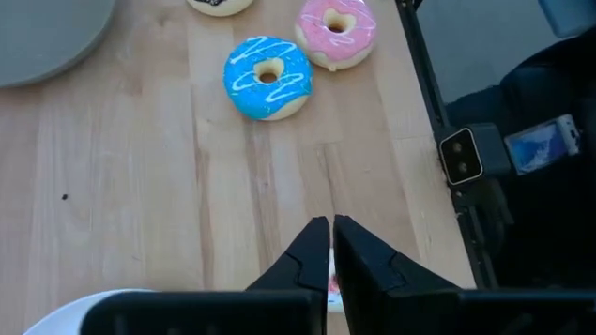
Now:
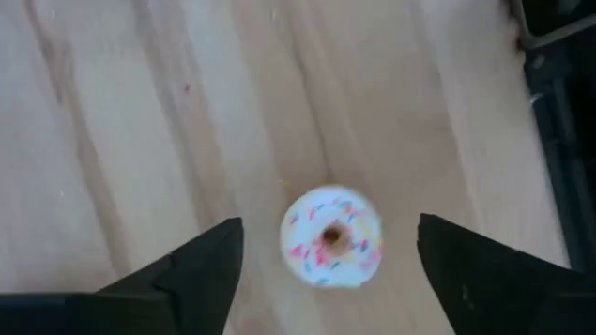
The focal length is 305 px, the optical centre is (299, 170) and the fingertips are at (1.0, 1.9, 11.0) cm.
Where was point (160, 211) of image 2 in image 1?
[238, 253]
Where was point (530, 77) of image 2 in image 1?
[454, 202]
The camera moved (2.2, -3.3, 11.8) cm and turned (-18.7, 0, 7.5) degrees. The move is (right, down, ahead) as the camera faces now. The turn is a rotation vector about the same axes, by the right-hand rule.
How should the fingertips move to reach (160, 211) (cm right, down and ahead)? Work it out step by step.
Same point in image 1: (238, 253)
Lens distortion: small
Corrected for the turn = (238, 253) rotated by (18.7, 0, -7.5) degrees = (245, 159)
Parallax in x = 245 − 160 = 85 px
Pixels from centre = 245 − 299 = -54 px
Depth = (focal length × move right − pixels from centre × move ahead) / parallax = (305 × 2.2 − (-54) × 11.8) / 85 = (671 − (-637.2)) / 85 = 1308.2 / 85 = 15.4 cm
Right of the camera = (x − centre x) × depth / focal length = (160 − 299) × 15.4 / 305 = -7.0 cm
Down from the camera = (y − centre y) × depth / focal length = (211 − 170) × 15.4 / 305 = 2.1 cm
From the fingertips = (right, down, depth) − fingertips = (-7.0, 2.1, 15.4) − (1.0, 1.9, 11.0) = (-8.0, 0.2, 4.4) cm
Between the fingers? no
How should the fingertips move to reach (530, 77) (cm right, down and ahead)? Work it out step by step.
Same point in image 1: (454, 202)
Lens distortion: small
Corrected for the turn = (454, 202) rotated by (18.7, 0, -7.5) degrees = (455, 80)
Parallax in x = 455 − 530 = -75 px
Pixels from centre = 455 − 299 = 156 px
Depth = (focal length × move right − pixels from centre × move ahead) / parallax = (305 × 2.2 − 156 × 11.8) / (-75) = (671 − 1840.8) / (-75) = -1169.8 / (-75) = 15.6 cm
Right of the camera ≈ 12.0 cm
Down from the camera ≈ -4.8 cm
From the fingertips = (right, down, depth) − fingertips = (12.0, -4.8, 15.6) − (1.0, 1.9, 11.0) = (11.0, -6.7, 4.6) cm
Between the fingers? no
